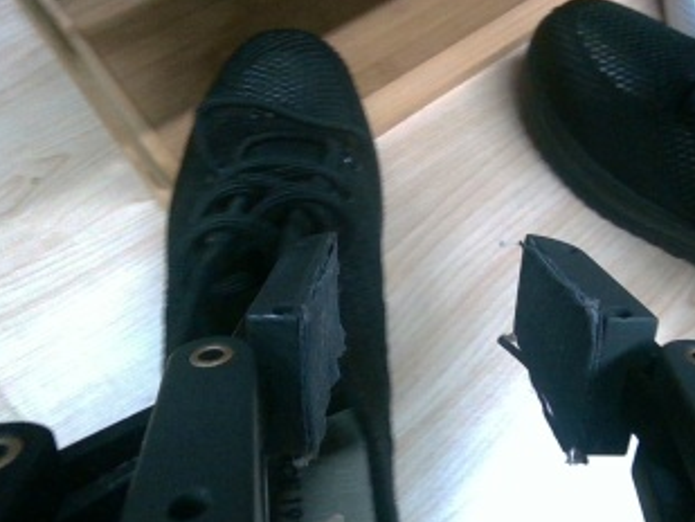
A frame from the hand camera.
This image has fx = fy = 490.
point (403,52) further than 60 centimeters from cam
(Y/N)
N
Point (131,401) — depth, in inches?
9.1
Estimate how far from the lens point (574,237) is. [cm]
25.2
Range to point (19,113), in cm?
29.7
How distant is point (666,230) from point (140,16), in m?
0.332
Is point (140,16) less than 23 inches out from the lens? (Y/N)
Y
